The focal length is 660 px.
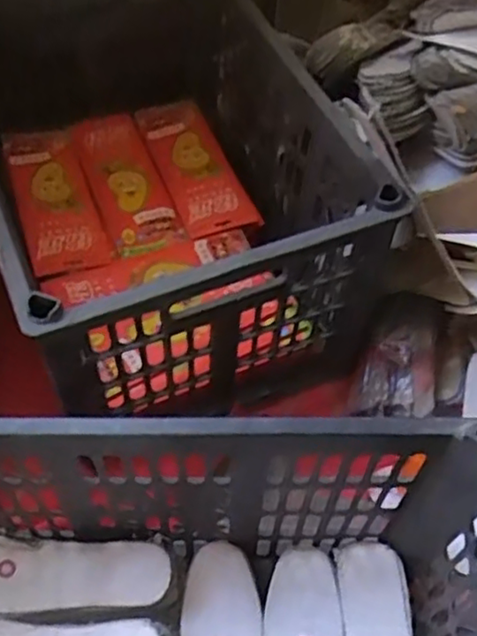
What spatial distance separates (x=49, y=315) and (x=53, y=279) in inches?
11.01

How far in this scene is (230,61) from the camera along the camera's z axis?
0.880 m

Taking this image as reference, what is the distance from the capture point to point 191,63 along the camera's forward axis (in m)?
0.930

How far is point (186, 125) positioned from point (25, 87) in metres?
0.218

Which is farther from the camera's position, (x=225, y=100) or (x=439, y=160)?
(x=225, y=100)

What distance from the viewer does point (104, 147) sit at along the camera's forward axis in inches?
34.99

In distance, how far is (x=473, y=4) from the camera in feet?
2.305

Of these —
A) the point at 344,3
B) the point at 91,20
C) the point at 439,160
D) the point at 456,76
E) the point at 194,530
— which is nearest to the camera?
the point at 194,530

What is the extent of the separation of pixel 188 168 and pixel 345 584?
1.843ft

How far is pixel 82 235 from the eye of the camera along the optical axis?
2.591ft

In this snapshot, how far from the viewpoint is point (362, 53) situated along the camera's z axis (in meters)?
0.752

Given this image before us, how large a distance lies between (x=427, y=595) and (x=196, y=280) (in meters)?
0.335

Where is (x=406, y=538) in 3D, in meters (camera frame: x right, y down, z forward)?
(0.150, 0.197, 0.578)

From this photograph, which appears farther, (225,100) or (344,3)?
(344,3)

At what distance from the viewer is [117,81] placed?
94.6 cm

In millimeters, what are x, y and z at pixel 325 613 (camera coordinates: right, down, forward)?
(77, 261, 567)

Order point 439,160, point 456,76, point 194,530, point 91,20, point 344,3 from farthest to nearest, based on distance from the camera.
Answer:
point 344,3 > point 91,20 > point 439,160 > point 456,76 > point 194,530

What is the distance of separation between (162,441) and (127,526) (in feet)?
0.549

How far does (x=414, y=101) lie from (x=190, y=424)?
1.548ft

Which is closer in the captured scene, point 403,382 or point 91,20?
point 403,382

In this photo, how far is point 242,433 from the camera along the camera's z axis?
434 mm

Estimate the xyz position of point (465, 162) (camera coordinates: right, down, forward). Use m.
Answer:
(0.248, -0.170, 0.736)

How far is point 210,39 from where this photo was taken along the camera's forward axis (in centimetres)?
90.1
